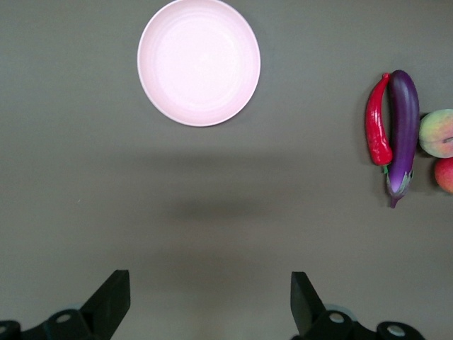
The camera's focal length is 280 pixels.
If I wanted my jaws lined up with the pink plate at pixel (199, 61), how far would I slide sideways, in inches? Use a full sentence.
The lateral shift required before the jaws line up with the pink plate at pixel (199, 61) is 1.6 in left.
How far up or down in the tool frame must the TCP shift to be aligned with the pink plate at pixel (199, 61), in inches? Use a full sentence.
The up/down offset of the pink plate at pixel (199, 61) from the tool axis, in gripper coordinates, is 8.7 in up.
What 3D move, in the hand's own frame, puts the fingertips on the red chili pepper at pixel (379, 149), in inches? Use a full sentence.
In the gripper's own frame, the offset from the fingertips to the red chili pepper at pixel (379, 149) is 10.9 in right, 3.0 in up and 12.9 in forward.
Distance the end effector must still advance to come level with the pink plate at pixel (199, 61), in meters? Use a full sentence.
In the gripper's forward direction, the gap from the tips to the pink plate at pixel (199, 61) measures 0.312 m.
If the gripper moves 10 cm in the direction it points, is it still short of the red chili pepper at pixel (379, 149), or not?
yes
